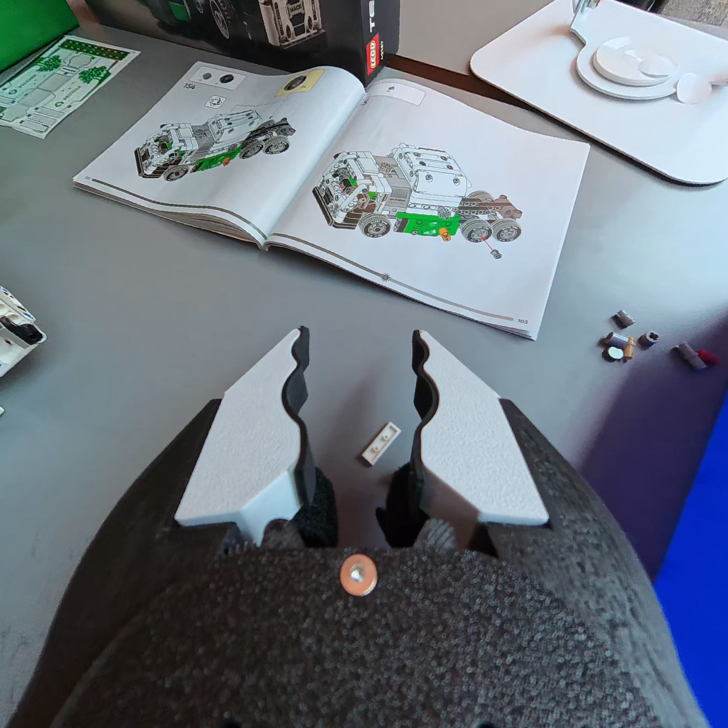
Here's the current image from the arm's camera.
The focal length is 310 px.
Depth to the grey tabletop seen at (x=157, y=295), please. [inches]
around 8.4 in
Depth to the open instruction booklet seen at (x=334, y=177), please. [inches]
around 8.6 in
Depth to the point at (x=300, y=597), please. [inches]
around 1.8 in
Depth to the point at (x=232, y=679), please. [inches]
around 1.6 in
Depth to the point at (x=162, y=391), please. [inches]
around 7.4 in
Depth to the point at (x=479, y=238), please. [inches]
around 8.2 in
